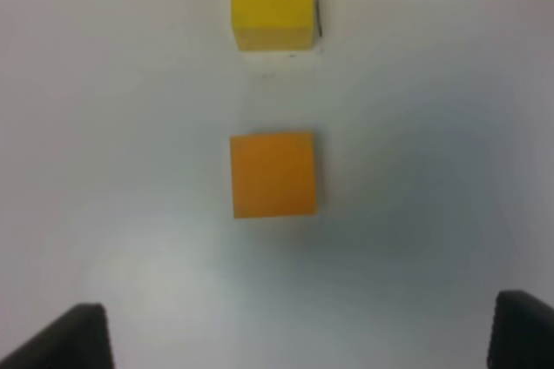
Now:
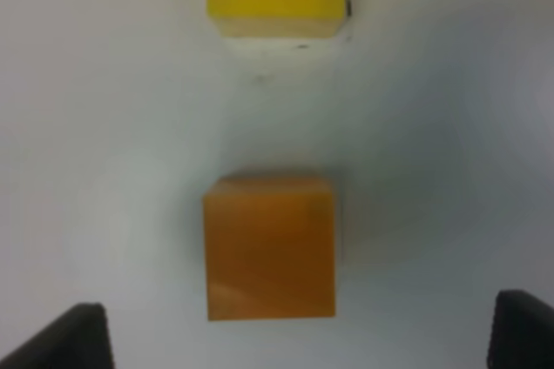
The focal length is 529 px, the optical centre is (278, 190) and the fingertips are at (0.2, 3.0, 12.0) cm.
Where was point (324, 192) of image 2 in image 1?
[308, 133]
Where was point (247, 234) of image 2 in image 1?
[258, 161]
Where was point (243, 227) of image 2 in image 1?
[256, 157]
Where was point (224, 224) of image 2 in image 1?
[244, 155]
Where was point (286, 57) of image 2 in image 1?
[281, 63]
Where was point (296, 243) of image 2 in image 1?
[290, 165]
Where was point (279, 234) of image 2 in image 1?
[279, 160]
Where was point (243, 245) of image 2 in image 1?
[256, 169]
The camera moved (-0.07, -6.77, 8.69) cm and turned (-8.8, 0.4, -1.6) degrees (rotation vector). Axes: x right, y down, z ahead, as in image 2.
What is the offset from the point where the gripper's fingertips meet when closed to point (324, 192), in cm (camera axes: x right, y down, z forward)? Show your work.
Match in image 1: (308, 133)
Lens distortion: small
With the camera's turn undone = (308, 133) rotated by (8.8, -0.4, 1.6) degrees = (308, 50)
Disparity in y = 50 - 192 = -142 px
Pixels from centre = 50 - 190 = -140 px
Depth = (focal length * move down - pixels from centre * move ahead) / disparity = (529 * (-6.77) - (-140) * 8.69) / (-142) = (-3581.33 - (-1216.6)) / (-142) = -2364.73 / (-142) = 16.7 cm
Right of the camera = (x - centre x) * depth / focal length = (324 - 278) * 16.7 / 529 = 1.5 cm
Down from the camera = (y - centre y) * depth / focal length = (192 - 190) * 16.7 / 529 = 0.1 cm
From the fingertips = (right, down, depth) - fingertips = (1.5, 0.1, 16.7) - (0.2, 3.0, 12.0) = (1.3, -2.9, 4.7) cm
Between the fingers? no
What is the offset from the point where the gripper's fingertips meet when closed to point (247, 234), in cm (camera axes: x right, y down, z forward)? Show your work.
Match in image 1: (258, 161)
Lens distortion: small
With the camera's turn undone = (258, 161) rotated by (8.8, -0.4, 1.6) degrees = (256, 78)
Disparity in y = 78 - 234 = -156 px
Pixels from centre = 78 - 190 = -112 px
Depth = (focal length * move down - pixels from centre * move ahead) / disparity = (529 * (-6.77) - (-112) * 8.69) / (-156) = (-3581.33 - (-973.28)) / (-156) = -2608.05 / (-156) = 16.7 cm
Right of the camera = (x - centre x) * depth / focal length = (247 - 278) * 16.7 / 529 = -1.0 cm
Down from the camera = (y - centre y) * depth / focal length = (234 - 190) * 16.7 / 529 = 1.4 cm
From the fingertips = (right, down, depth) - fingertips = (-1.0, 1.4, 16.7) - (0.2, 3.0, 12.0) = (-1.2, -1.6, 4.7) cm
Between the fingers? no
